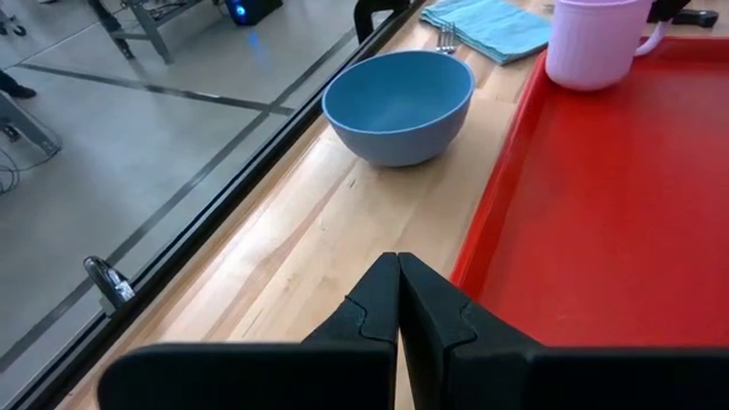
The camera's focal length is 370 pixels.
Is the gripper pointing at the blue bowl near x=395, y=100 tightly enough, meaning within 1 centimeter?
No
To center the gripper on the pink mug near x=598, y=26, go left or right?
Right, I think.
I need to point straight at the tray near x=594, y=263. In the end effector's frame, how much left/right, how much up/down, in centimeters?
The in-plane displacement from the gripper axis to the tray near x=594, y=263 amounts to 16.3 centimeters to the right and 8.0 centimeters down.
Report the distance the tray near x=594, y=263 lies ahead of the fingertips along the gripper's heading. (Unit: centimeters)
That'd be 15.3 centimeters.
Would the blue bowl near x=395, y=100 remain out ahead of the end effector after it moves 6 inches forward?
Yes
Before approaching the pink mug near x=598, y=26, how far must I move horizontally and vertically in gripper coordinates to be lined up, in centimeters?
It's 21.5 centimeters to the right and 10.1 centimeters up in the gripper's frame.
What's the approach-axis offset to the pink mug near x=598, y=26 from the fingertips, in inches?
11.8 inches forward.
